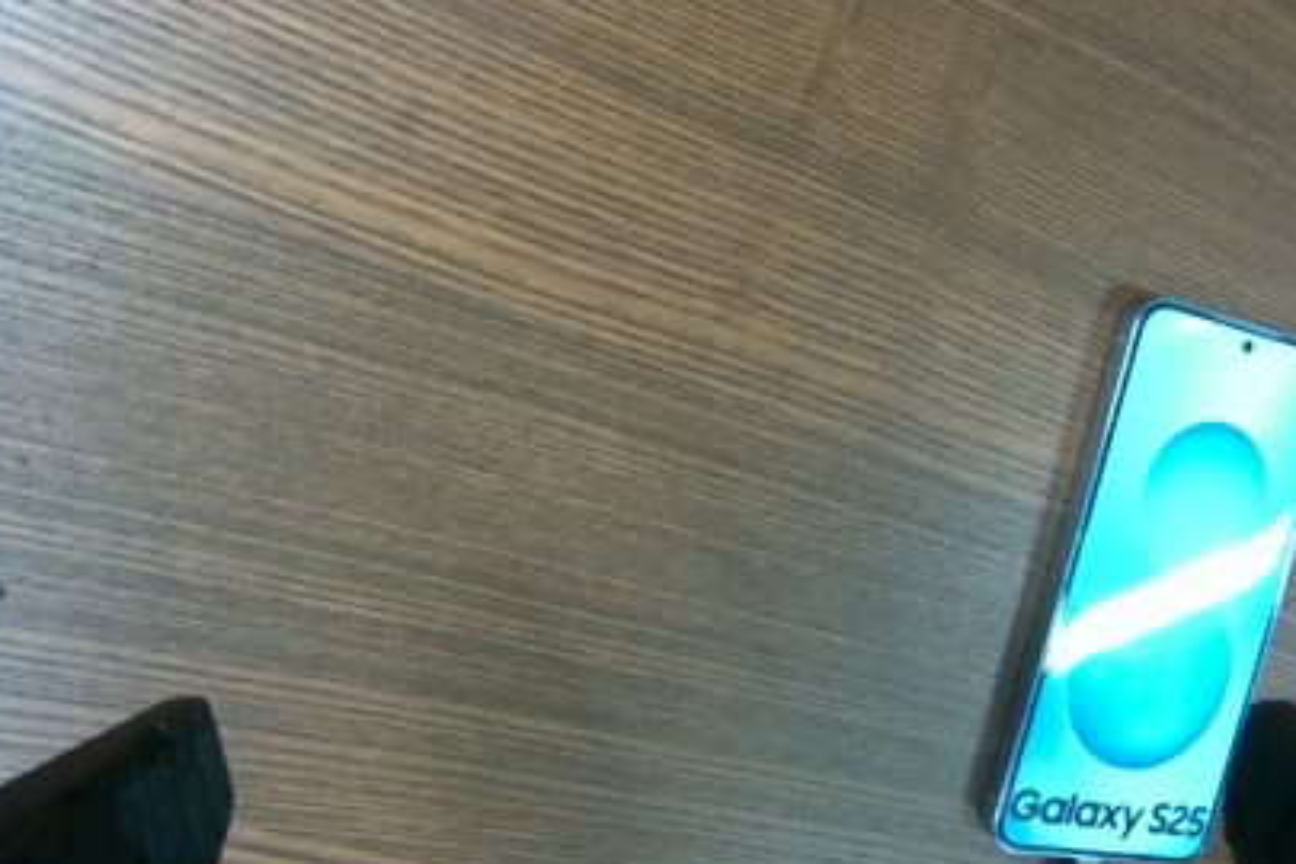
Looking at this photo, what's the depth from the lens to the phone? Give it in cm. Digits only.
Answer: 26.6
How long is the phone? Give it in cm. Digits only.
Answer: 14.6
